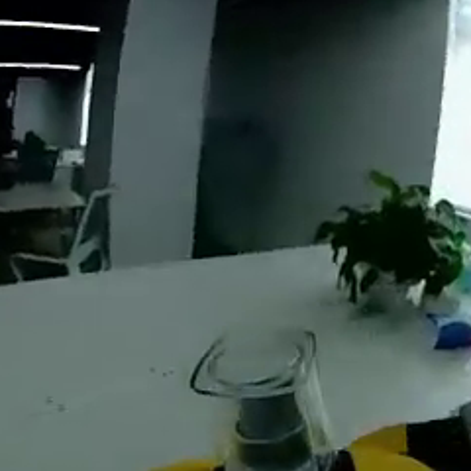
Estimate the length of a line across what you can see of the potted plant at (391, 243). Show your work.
Physical size ~ 33.2 cm
Edge pixels: (355, 208), (442, 291)
Apparent size = sqrt((442 - 355)**2 + (291 - 208)**2) = 120 px
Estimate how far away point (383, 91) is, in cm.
269.4
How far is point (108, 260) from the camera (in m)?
2.935
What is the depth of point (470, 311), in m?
1.154
